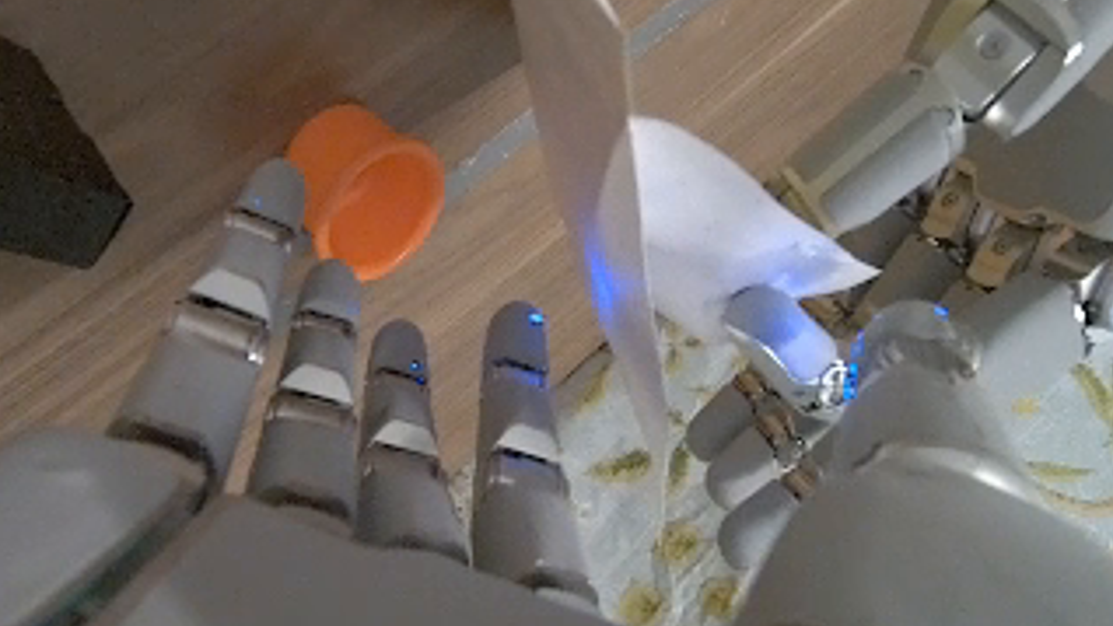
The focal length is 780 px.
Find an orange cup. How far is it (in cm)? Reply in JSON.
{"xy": [376, 173], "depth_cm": 29.1}
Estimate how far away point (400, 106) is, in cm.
31.7
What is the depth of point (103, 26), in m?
0.221
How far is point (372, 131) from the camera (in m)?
0.284
